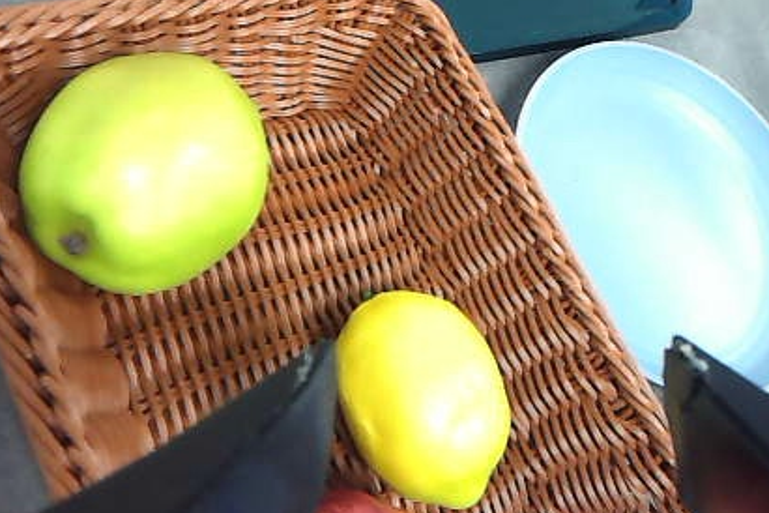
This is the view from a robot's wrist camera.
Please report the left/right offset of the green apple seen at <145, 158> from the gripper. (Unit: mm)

Seen from the wrist camera, the green apple seen at <145, 158> is offset from the fingertips by 107 mm to the left.

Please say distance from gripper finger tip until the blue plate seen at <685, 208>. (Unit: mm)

Distance from the fingertips to the blue plate seen at <685, 208>: 358 mm.

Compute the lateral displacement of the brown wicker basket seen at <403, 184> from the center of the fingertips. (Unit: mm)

Relative to the jaws, the side-to-side position of the brown wicker basket seen at <403, 184> is 44 mm to the left.

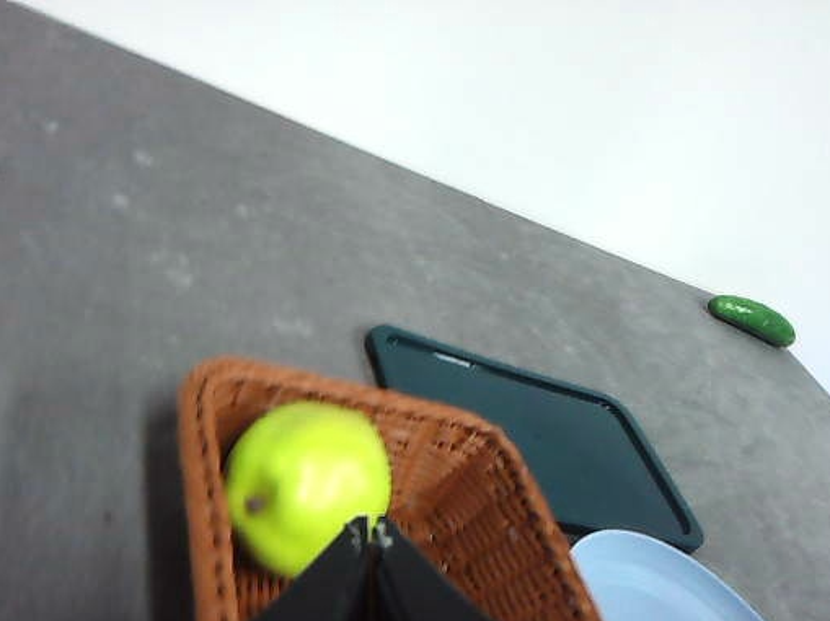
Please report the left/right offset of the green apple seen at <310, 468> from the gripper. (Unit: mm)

Seen from the wrist camera, the green apple seen at <310, 468> is offset from the fingertips by 24 mm to the left.

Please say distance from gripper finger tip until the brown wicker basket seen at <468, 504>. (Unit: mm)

Distance from the fingertips to the brown wicker basket seen at <468, 504>: 283 mm.

